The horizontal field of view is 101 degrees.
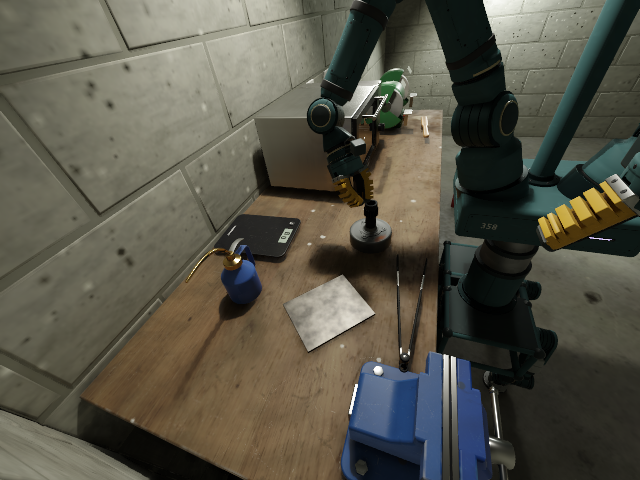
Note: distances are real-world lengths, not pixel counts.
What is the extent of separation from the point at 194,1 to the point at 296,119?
0.34m

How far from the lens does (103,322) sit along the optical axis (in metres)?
0.53

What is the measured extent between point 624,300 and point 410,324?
175.5 centimetres

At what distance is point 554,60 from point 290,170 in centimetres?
327.6

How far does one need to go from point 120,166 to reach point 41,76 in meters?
0.16

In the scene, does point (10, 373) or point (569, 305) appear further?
point (569, 305)

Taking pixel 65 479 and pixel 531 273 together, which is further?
pixel 531 273

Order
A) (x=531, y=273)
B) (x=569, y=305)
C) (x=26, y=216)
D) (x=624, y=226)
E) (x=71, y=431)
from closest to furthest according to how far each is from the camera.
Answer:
(x=26, y=216) → (x=71, y=431) → (x=624, y=226) → (x=569, y=305) → (x=531, y=273)

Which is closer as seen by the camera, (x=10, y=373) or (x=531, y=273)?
(x=10, y=373)

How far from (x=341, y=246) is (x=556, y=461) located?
1.20 metres

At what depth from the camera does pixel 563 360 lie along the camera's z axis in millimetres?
1266

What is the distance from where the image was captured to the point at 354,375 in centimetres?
47.7

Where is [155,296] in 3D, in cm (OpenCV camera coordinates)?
(-39.1, 13.4, 63.4)

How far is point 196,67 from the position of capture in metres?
0.65

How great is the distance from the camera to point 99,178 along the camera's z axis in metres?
0.48

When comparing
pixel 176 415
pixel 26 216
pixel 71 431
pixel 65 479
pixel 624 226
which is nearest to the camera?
pixel 65 479

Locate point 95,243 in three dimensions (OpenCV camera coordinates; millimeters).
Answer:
(-417, 7, 494)

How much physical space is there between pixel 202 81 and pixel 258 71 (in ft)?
0.91

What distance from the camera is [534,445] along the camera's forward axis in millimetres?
1048

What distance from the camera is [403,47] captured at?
9.528 feet

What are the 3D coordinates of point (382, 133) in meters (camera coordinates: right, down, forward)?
(0.306, -0.522, 1.306)

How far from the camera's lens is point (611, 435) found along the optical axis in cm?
104.7

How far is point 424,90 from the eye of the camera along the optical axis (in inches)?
122.02
